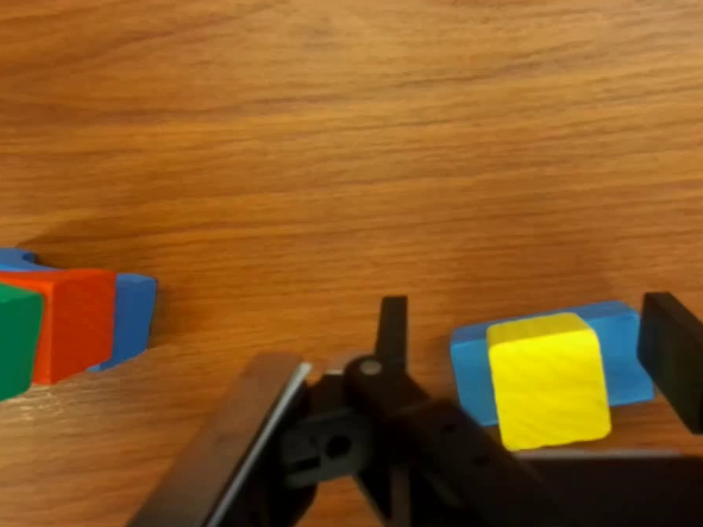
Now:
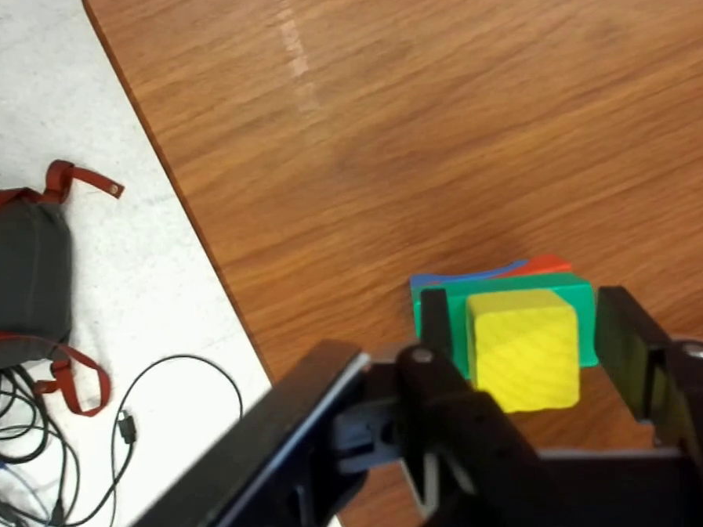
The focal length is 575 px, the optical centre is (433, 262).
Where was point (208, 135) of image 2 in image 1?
out of view
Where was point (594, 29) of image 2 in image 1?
[305, 25]
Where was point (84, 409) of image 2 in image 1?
out of view
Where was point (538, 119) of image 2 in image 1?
[210, 113]
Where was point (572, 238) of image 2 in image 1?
[211, 271]
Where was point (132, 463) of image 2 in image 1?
hidden
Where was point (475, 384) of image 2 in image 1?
moved
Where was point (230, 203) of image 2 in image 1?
out of view
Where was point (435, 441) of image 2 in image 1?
on the gripper
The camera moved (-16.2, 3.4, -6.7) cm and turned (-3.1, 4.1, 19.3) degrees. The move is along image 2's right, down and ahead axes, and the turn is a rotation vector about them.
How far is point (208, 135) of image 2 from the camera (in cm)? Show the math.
In image 1: out of view, so can't triangulate
Depth ≈ 26.5 cm
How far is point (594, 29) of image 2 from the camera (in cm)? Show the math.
In image 1: (305, 25)
Lens distortion: small
Corrected for the turn = (305, 25) rotated by (3.1, -4.1, -19.3) degrees = (178, 48)
Shift in x = 178 - 594 = -416 px
Pixels from centre = 178 - 433 = -255 px
Depth = (focal length * move right - pixels from centre * move ahead) / shift = (575 * (-16.2) - (-255) * (-6.7)) / (-416) = (-9315 - 1708.5) / (-416) = -11023.5 / (-416) = 26.5 cm
